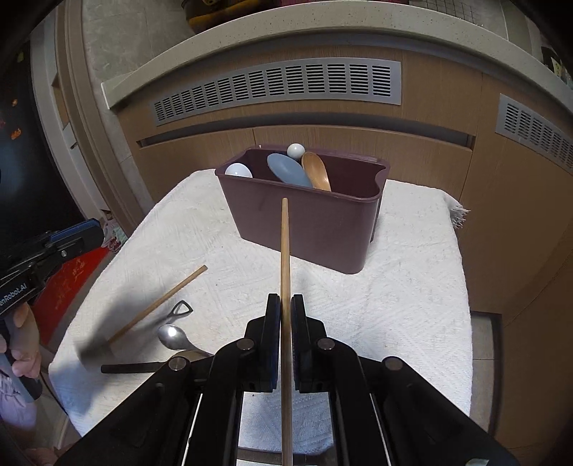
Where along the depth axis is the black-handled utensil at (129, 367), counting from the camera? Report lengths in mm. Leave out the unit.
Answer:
181
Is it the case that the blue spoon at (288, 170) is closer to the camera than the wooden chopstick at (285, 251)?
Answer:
No
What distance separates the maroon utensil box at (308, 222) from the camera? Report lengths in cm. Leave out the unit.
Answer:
22.0
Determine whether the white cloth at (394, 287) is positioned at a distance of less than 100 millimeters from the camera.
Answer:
No
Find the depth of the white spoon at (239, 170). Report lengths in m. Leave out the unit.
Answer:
0.253
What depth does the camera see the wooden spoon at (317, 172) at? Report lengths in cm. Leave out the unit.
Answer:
24.0
